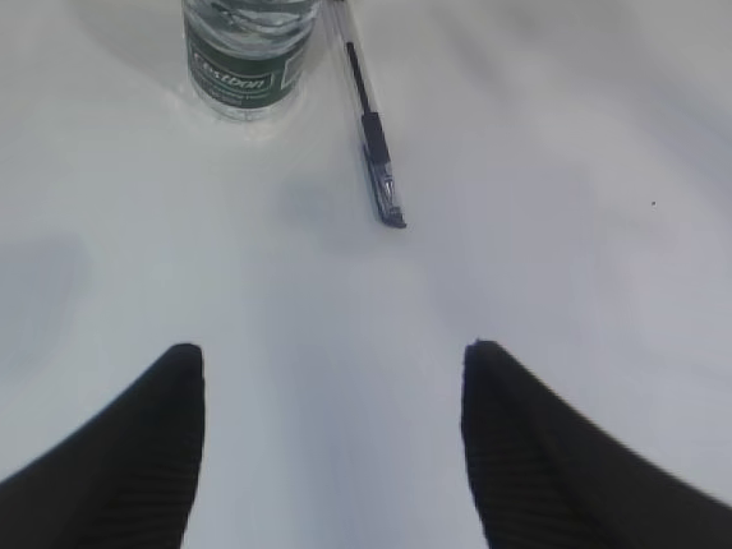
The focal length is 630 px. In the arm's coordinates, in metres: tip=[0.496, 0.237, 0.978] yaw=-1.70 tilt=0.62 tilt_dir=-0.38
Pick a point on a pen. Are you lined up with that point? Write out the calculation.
Pen: pixel (376, 150)
Going straight down, the gripper lands at: (257, 376)
Offset right in the image ≈ 0.061 m
Offset up in the image ≈ 0.124 m
Image right, in the arm's axes = (cos(yaw), sin(yaw)) = (cos(-1.70), sin(-1.70)) = (-0.129, -0.992)
Image up, in the arm's axes = (-sin(yaw), cos(yaw)) = (0.992, -0.129)
Move = offset right × image right + offset up × image up = 0.061 × (-0.129, -0.992) + 0.124 × (0.992, -0.129) = (0.115, -0.077) m
New position = tip + move = (0.496, 0.237) + (0.115, -0.077) = (0.611, 0.160) m
Length of the move = √(0.115² + (-0.077)²) = 0.138 m
Lined up (within 0.02 m)? 0.138 ≥ 0.02, so no
